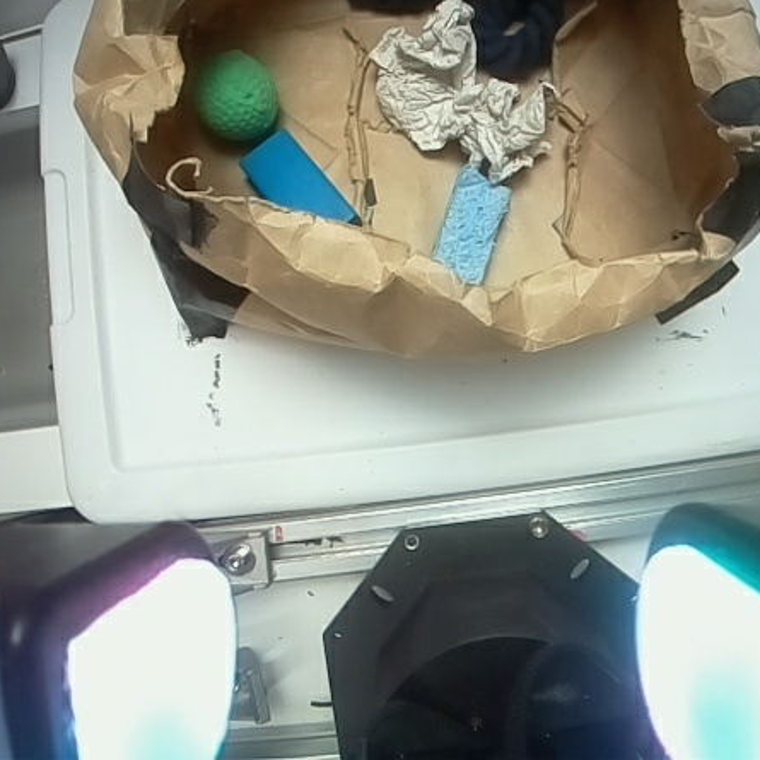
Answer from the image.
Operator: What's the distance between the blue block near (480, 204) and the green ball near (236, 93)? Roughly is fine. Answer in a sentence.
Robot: I'd say 13 centimeters.
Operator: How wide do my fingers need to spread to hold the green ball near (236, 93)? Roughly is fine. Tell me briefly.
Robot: The green ball near (236, 93): about 4 centimeters.
